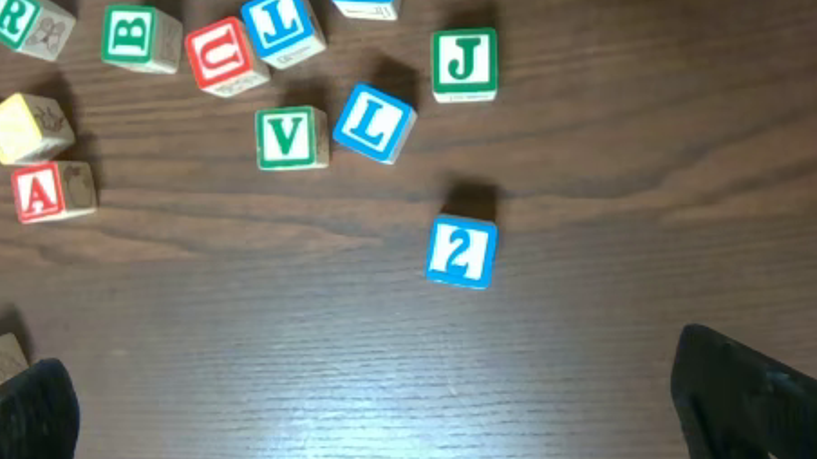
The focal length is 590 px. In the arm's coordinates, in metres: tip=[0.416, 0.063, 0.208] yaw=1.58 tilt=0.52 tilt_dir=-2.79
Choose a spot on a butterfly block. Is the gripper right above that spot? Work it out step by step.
Butterfly block: pixel (29, 22)
Going straight down, the gripper lands at: (431, 275)
Error right in the image ≈ -0.218 m
Error up in the image ≈ 0.133 m
Image right, in the arm's axes = (cos(yaw), sin(yaw)) = (cos(1.58), sin(1.58)) = (-0.009, 1.000)
Image up, in the arm's axes = (-sin(yaw), cos(yaw)) = (-1.000, -0.009)
Move = error right * image right + error up * image up = -0.218 * (-0.009, 1.000) + 0.133 * (-1.000, -0.009) = (-0.131, -0.219) m
Goal = tip + move = (0.416, 0.063) + (-0.131, -0.219) = (0.285, -0.156) m
Distance to move = sqrt((-0.131)^2 + (-0.219)^2) = 0.255 m
Lined up (within 0.02 m)? 0.255 >= 0.02, so no
